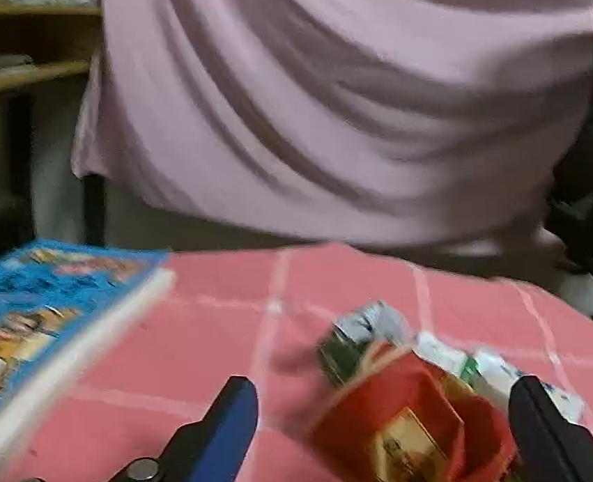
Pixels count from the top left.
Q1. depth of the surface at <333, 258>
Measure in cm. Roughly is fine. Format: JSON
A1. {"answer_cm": 34}

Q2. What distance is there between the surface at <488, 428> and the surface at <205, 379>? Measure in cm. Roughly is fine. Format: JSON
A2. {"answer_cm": 14}

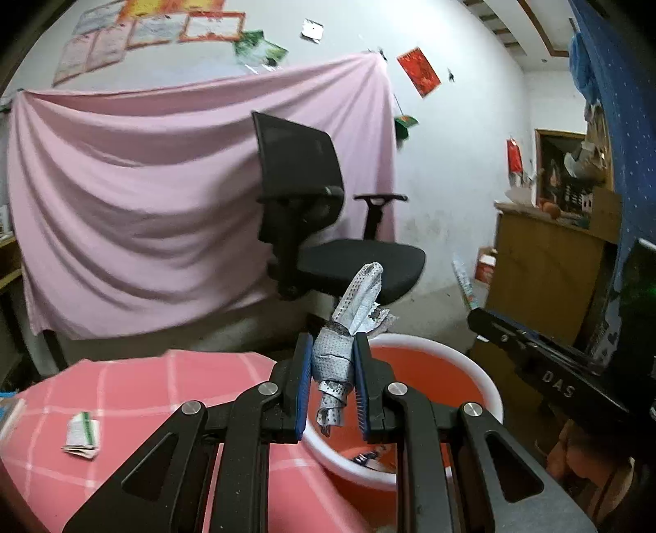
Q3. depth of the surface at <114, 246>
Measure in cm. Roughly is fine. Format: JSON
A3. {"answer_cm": 66}

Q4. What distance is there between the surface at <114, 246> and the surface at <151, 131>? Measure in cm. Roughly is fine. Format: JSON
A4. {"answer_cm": 43}

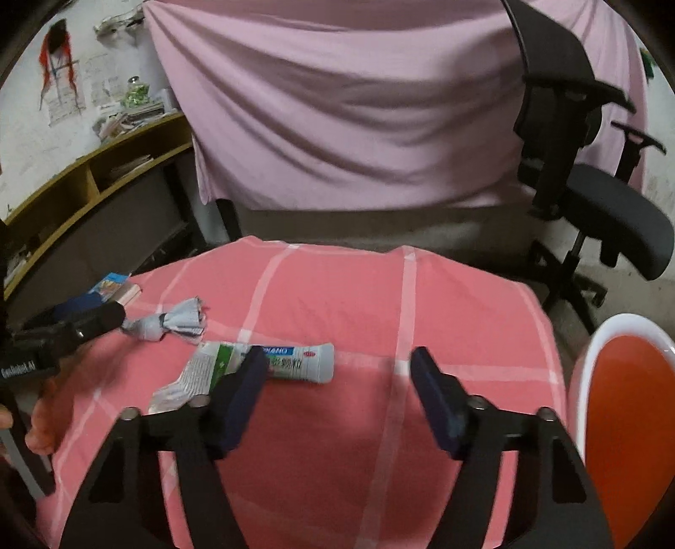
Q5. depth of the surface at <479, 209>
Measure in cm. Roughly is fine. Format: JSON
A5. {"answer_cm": 84}

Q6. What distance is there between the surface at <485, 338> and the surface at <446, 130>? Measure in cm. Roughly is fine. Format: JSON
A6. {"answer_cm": 75}

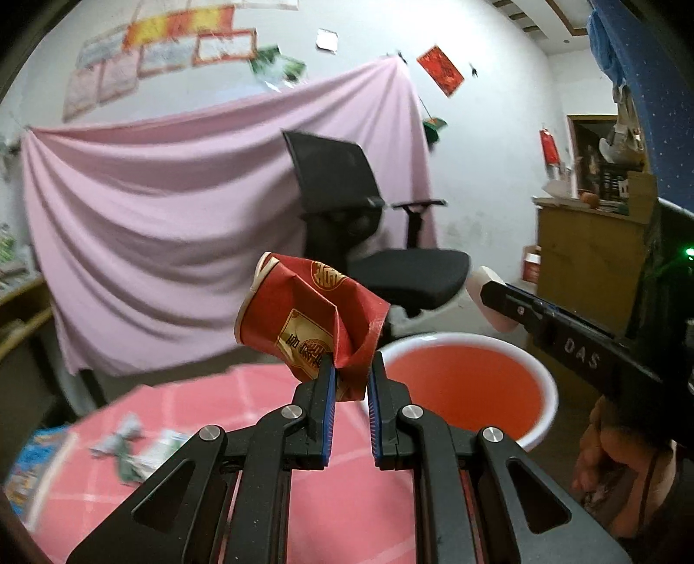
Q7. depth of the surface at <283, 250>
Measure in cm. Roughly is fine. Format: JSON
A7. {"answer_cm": 101}

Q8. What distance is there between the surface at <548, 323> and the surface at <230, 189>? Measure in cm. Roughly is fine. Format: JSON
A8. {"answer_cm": 102}

